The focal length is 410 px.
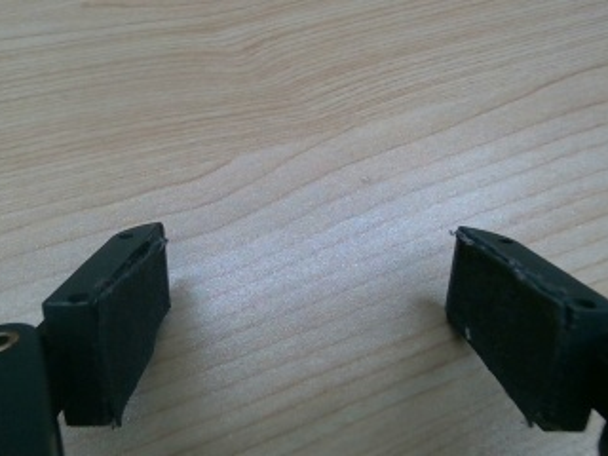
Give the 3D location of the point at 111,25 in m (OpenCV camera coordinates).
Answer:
(-0.075, -0.079, 0.154)

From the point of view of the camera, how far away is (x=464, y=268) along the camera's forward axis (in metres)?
0.089

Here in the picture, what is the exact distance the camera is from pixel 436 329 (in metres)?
0.105

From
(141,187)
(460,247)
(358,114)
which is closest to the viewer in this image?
(460,247)

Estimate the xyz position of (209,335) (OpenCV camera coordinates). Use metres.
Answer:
(-0.023, 0.026, 0.100)

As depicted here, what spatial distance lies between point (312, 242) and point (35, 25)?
0.139m

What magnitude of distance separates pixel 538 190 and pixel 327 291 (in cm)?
7.3

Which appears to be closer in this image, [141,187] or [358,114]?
[141,187]

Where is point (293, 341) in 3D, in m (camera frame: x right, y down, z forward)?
(-0.003, 0.028, 0.101)

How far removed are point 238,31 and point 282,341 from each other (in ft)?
0.390

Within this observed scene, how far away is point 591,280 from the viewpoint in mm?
115

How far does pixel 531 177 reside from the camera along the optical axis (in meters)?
0.131

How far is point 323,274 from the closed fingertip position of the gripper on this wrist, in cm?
0.8

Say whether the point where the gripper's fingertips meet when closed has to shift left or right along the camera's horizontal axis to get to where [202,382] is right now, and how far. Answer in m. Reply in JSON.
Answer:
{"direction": "left", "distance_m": 0.024}

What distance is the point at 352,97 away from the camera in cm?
14.3

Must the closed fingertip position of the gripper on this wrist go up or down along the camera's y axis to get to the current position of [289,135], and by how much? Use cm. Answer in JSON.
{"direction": "up", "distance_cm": 3.7}

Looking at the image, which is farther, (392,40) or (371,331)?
(392,40)

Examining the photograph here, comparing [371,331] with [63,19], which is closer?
[371,331]

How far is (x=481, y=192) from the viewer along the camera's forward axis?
0.417 feet

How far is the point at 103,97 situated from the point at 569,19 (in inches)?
7.16

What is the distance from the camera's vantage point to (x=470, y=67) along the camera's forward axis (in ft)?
0.508

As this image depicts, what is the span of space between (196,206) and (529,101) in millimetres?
118

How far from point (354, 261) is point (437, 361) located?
0.104 ft

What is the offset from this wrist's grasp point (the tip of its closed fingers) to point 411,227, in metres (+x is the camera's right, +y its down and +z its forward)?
(0.030, -0.008, 0.005)

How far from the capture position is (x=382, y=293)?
109mm

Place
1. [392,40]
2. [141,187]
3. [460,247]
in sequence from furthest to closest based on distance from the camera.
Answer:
[392,40], [141,187], [460,247]

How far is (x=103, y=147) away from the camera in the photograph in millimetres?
125
